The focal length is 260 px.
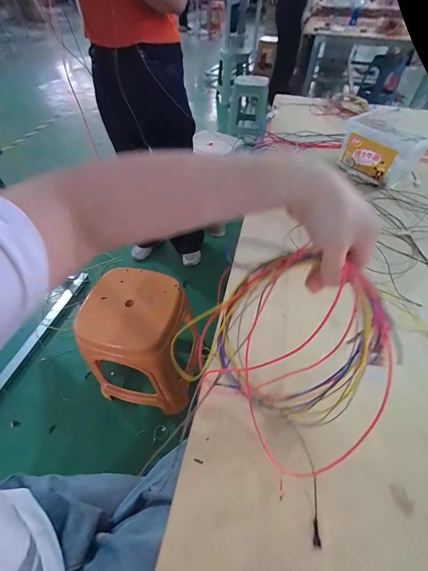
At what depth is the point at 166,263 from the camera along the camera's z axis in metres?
1.450

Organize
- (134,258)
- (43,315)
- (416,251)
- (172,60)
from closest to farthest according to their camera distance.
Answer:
(416,251) → (172,60) → (43,315) → (134,258)

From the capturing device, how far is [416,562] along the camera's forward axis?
279mm

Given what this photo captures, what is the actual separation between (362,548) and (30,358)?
123.3 centimetres

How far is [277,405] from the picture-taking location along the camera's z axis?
1.069 ft

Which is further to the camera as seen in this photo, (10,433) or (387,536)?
(10,433)

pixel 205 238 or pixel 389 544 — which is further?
pixel 205 238

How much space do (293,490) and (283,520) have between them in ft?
0.100

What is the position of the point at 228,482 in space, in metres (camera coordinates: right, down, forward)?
(0.017, 0.239, 0.316)

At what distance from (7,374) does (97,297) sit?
63.0 centimetres

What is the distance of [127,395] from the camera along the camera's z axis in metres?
0.899

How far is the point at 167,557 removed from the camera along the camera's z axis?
275 millimetres

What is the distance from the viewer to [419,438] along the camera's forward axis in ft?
1.127

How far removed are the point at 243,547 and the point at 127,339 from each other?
519 millimetres

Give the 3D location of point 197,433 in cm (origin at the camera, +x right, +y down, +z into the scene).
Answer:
(-2.2, 19.5, 34.2)

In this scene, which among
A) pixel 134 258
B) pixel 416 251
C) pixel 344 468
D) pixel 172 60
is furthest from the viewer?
pixel 134 258

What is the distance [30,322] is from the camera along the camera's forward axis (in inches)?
46.61

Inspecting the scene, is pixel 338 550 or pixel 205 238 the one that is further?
pixel 205 238

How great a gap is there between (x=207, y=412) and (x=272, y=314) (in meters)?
0.222

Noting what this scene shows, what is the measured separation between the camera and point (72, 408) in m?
1.016

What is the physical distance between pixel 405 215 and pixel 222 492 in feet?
2.316

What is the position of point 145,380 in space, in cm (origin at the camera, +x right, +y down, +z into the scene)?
(-28.7, 39.5, 108.3)

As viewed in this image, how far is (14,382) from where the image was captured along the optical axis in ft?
3.372
